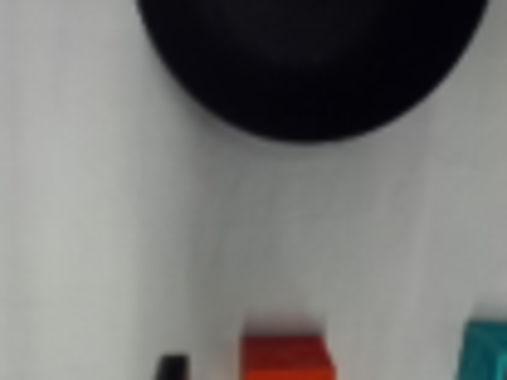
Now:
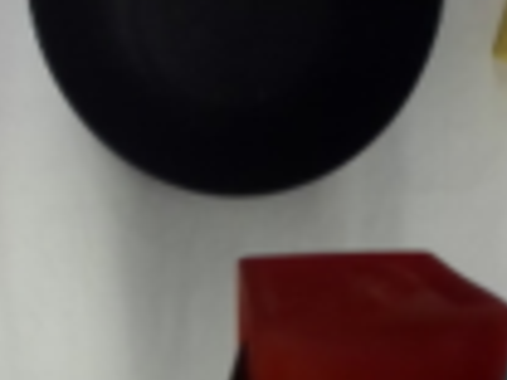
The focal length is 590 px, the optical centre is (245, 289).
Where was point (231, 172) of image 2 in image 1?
[285, 121]
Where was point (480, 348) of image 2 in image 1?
moved
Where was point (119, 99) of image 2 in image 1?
[195, 46]
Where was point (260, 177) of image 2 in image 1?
[310, 128]
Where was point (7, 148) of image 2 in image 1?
[88, 80]
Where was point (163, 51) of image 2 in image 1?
[236, 8]
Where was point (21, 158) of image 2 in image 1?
[100, 90]
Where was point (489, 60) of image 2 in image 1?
out of view
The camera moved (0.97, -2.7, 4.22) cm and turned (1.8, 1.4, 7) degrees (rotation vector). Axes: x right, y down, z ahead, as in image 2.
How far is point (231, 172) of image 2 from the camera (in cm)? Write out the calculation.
In image 1: (285, 121)
Lens distortion: small
Without the rotation = (285, 121) rotated by (-1.8, -1.4, -7) degrees = (251, 138)
Parallax in y = 138 − 172 = -34 px
Pixels from centre = 138 − 289 = -151 px
Depth = (focal length × move down − pixels from centre × move ahead) / parallax = (590 × (-2.7) − (-151) × 4.22) / (-34) = (-1593 − (-637.22)) / (-34) = -955.78 / (-34) = 28.1 cm
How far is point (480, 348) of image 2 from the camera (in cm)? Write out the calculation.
In image 1: it moved, so can't triangulate
Estimated depth ≈ 12.0 cm
